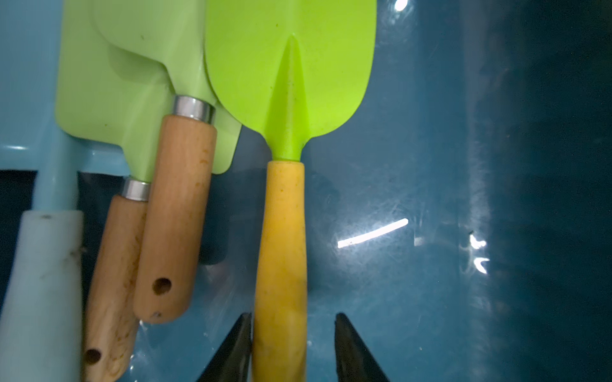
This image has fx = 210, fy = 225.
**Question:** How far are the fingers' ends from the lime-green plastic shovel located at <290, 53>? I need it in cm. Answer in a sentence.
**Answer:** The distance from the fingertips to the lime-green plastic shovel located at <290, 53> is 9.9 cm.

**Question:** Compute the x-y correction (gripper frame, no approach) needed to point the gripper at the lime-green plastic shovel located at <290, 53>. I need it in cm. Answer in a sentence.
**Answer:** The in-plane displacement from the gripper axis to the lime-green plastic shovel located at <290, 53> amounts to 0.3 cm to the left and 9.3 cm up.

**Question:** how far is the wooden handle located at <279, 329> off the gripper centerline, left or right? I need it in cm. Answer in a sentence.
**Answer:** Measured left/right from the fingertips, the wooden handle located at <279, 329> sits 0.6 cm to the left.

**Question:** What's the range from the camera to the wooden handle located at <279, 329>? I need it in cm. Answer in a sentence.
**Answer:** The estimated depth of the wooden handle located at <279, 329> from the camera is 7.7 cm.

